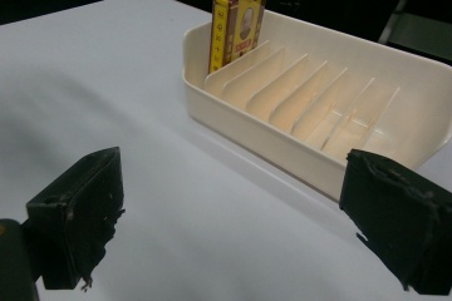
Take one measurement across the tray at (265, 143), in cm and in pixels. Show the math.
Real span ≈ 23.0 cm
Edges: (183, 70), (440, 147)
Span in pixels = sqrt((440 - 183)^2 + (147 - 70)^2) = 268 px
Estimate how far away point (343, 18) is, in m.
1.61
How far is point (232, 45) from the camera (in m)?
0.29
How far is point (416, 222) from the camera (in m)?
0.06
